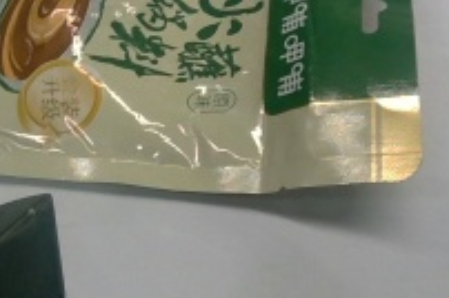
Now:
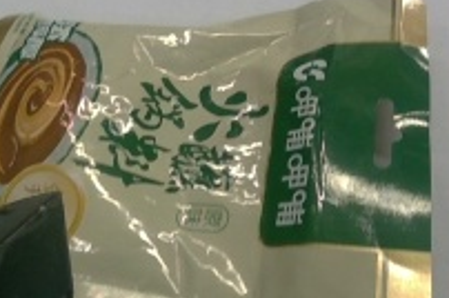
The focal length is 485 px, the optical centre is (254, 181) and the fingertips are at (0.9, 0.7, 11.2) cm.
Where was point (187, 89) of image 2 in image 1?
out of view
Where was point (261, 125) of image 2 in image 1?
[257, 18]
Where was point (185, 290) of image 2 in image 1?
[200, 160]
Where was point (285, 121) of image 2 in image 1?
[280, 10]
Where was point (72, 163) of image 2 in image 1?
[87, 58]
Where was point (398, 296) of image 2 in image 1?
[391, 132]
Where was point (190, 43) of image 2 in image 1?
out of view
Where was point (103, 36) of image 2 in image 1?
out of view
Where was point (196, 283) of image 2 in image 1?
[210, 153]
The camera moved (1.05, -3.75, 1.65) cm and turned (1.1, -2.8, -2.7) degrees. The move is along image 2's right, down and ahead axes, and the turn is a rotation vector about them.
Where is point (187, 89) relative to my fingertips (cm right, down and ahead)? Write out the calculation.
In image 1: out of view, so can't triangulate
Depth by eye: about 17.6 cm
Right of the camera = (x - centre x) * depth / focal length = (187 - 254) * 17.6 / 485 = -2.4 cm
Down from the camera = (y - centre y) * depth / focal length = (89 - 181) * 17.6 / 485 = -3.3 cm
From the fingertips = (right, down, depth) - fingertips = (-2.4, -3.3, 17.6) - (0.9, 0.7, 11.2) = (-3.3, -4.0, 6.4) cm
Between the fingers? no
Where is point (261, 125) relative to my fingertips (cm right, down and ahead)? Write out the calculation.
In image 1: (257, 18)
Lens distortion: small
With the camera's turn undone = (257, 18) rotated by (-1.1, 2.8, 2.7) degrees = (288, 29)
Shift in y = 29 - 125 = -96 px
Pixels from centre = 29 - 181 = -152 px
Depth = (focal length * move down - pixels from centre * move ahead) / shift = (485 * (-3.75) - (-152) * 1.65) / (-96) = (-1818.75 - (-250.8)) / (-96) = -1567.95 / (-96) = 16.3 cm
Right of the camera = (x - centre x) * depth / focal length = (261 - 254) * 16.3 / 485 = 0.2 cm
Down from the camera = (y - centre y) * depth / focal length = (125 - 181) * 16.3 / 485 = -1.9 cm
From the fingertips = (right, down, depth) - fingertips = (0.2, -1.9, 16.3) - (0.9, 0.7, 11.2) = (-0.7, -2.6, 5.1) cm
Between the fingers? no
